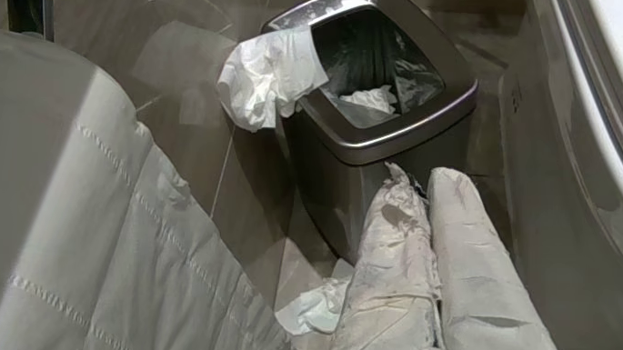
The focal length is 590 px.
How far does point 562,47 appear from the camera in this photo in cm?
44.8

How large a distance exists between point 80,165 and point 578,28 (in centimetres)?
37.2

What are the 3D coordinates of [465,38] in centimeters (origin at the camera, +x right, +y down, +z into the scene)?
(27.8, -24.3, 106.7)

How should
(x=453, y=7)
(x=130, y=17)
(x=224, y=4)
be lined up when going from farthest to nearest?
(x=453, y=7) → (x=224, y=4) → (x=130, y=17)

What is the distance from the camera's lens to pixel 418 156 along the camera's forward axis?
60.4 centimetres

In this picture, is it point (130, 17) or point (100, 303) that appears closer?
point (100, 303)

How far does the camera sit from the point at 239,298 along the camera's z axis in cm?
32.0

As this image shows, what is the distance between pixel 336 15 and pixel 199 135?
10.00 inches

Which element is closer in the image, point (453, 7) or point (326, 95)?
point (326, 95)

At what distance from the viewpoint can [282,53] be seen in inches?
24.21

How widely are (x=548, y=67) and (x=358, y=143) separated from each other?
183 mm

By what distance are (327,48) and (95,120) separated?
547 millimetres

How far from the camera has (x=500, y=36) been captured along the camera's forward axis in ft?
3.489

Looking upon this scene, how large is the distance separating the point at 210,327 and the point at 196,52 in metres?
0.295

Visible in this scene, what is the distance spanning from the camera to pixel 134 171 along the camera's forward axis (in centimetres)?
22.1

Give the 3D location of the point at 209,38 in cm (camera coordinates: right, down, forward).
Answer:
(-8.9, -12.0, 54.9)

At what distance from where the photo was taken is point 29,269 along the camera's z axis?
17.1 centimetres

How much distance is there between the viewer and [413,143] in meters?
0.578

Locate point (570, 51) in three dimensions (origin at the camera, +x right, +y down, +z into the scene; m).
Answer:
(0.195, -0.093, 0.438)

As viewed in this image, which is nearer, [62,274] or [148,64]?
[62,274]

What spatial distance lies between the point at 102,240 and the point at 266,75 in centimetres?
43.1

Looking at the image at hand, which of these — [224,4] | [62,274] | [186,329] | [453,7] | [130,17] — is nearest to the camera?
[62,274]

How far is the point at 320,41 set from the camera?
2.304 ft
